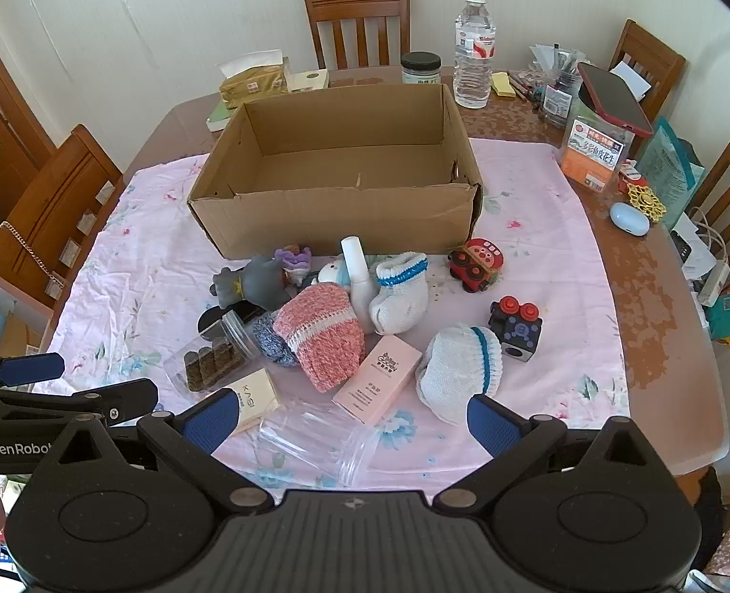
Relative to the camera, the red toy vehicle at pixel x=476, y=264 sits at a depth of thirty-five centimetres.
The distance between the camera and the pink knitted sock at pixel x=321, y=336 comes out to twenty-nine centimetres.
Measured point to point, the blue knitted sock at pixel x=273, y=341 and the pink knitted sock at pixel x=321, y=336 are five centimetres apart.
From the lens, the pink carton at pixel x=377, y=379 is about twenty-nine centimetres away.
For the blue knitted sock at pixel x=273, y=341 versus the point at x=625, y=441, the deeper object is the blue knitted sock at pixel x=273, y=341.
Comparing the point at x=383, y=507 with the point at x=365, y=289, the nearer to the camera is the point at x=383, y=507.
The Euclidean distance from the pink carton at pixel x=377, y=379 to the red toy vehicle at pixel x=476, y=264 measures fifteen centimetres.
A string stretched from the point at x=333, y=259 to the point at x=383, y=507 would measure thirty-six centimetres.
